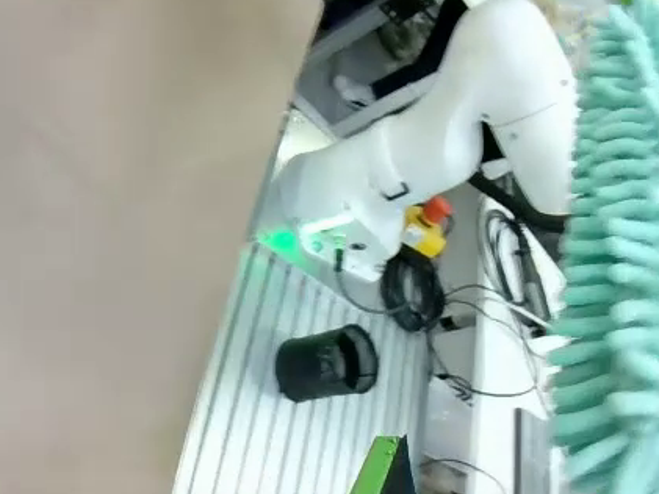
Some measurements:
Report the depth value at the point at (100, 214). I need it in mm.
Somewhere near 439mm.
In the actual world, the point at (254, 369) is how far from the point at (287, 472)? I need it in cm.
Best guess: 13.3cm.
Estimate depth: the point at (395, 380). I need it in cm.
I'd say 86.4cm.
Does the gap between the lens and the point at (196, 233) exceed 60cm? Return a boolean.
False
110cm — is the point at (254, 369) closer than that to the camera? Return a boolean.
True
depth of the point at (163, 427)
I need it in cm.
42.0cm from the camera.
